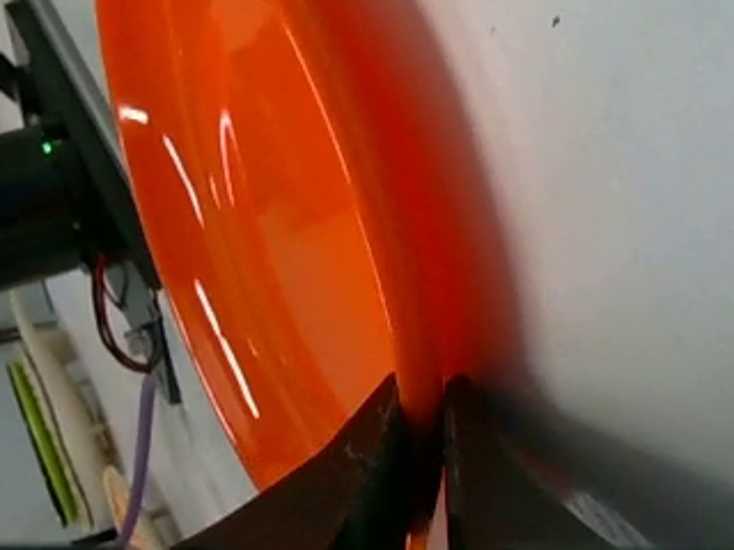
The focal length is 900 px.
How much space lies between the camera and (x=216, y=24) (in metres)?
0.192

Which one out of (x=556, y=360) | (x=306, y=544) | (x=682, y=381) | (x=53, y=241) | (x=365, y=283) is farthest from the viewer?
(x=53, y=241)

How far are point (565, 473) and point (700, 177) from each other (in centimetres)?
5.9

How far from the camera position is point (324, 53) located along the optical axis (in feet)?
0.419

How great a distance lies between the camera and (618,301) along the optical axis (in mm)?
107

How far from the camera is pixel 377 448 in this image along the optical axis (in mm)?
109

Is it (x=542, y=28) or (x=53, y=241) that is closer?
(x=542, y=28)

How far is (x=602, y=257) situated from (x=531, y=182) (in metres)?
0.015

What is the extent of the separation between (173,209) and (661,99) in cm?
16.9

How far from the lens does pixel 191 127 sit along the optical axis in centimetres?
22.2

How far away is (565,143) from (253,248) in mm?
123

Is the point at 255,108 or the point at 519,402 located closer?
the point at 519,402

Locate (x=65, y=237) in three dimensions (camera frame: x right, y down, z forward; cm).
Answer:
(-12.0, -1.5, 37.7)

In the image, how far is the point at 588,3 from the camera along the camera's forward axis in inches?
3.76

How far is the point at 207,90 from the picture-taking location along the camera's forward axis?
20.8 centimetres

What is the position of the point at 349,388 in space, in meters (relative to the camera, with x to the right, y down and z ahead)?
(-0.003, 0.024, 0.191)

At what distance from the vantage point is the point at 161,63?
21.8 centimetres

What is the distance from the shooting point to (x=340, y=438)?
113 mm

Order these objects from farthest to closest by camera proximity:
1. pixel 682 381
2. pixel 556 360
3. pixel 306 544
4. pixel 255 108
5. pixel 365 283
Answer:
pixel 255 108 > pixel 365 283 > pixel 556 360 > pixel 682 381 > pixel 306 544

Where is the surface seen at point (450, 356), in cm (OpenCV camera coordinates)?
(1.4, 1.4, 15.3)

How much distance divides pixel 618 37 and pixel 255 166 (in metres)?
0.119

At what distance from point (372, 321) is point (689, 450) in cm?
7.6
